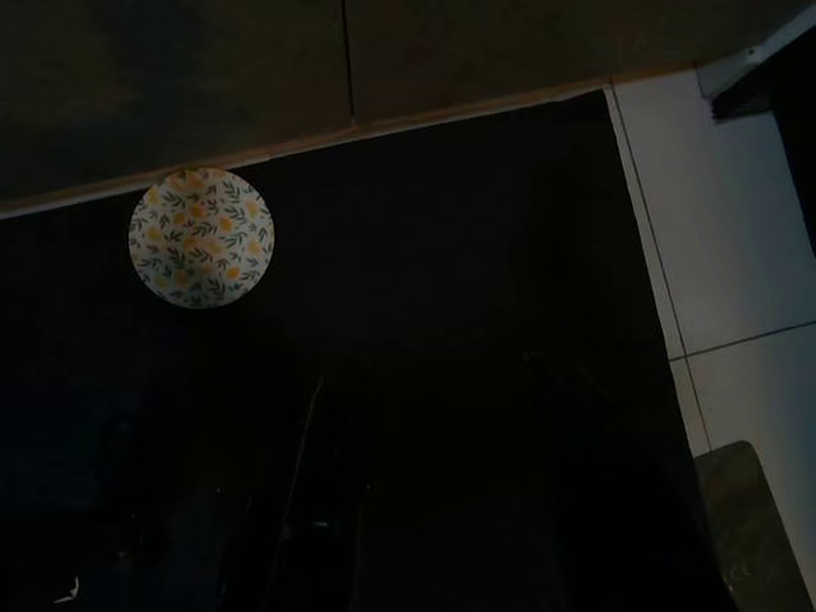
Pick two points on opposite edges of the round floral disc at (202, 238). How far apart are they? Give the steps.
True size ≈ 19.2 cm
Edge pixels: (129, 238), (274, 238)
Size in the image = 274 - 129 = 145 px
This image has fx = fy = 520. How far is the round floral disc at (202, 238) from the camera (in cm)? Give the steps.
Distance = focal length * true size / size in the image = 520 * 19.2 / 145 = 68.9 cm
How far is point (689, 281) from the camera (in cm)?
74.2
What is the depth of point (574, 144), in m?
0.74
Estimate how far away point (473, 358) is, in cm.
70.0
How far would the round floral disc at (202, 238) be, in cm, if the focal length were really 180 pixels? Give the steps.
Distance = focal length * true size / size in the image = 180 * 19.2 / 145 = 23.8 cm
